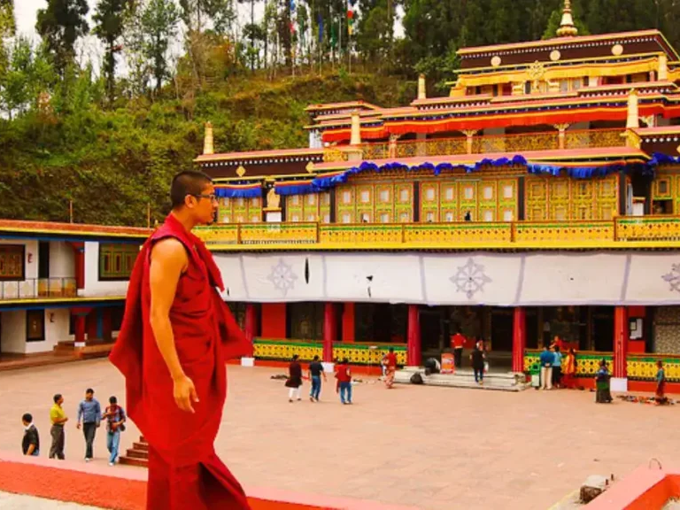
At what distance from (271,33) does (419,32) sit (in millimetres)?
14928

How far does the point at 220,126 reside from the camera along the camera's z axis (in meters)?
59.0

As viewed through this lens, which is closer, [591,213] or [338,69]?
[591,213]

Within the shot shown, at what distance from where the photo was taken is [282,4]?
75.0m

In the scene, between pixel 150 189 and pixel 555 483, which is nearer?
pixel 555 483

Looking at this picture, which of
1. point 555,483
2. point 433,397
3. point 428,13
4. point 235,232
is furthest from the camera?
point 428,13

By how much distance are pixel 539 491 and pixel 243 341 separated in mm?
9621

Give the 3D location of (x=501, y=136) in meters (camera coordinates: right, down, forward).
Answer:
(5.34, -3.90, 28.73)

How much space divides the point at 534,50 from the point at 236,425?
22788 mm

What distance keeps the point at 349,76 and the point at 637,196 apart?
42848 millimetres

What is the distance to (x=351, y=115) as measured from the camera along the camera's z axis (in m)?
35.2

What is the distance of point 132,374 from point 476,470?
35.9 ft

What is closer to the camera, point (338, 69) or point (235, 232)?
point (235, 232)

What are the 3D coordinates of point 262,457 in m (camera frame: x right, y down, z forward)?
(-1.41, 3.67, 15.84)

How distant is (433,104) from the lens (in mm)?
31486

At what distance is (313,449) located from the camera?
653 inches

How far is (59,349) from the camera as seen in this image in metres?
32.5

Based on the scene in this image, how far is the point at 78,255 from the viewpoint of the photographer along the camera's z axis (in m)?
33.5

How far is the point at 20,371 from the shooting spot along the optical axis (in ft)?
94.4

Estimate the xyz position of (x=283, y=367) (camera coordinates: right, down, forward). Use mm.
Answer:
(-1904, 3795, 29550)

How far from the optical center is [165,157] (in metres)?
52.7

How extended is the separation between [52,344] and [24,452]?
19400mm

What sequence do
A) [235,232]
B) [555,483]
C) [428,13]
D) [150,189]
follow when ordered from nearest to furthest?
[555,483]
[235,232]
[150,189]
[428,13]
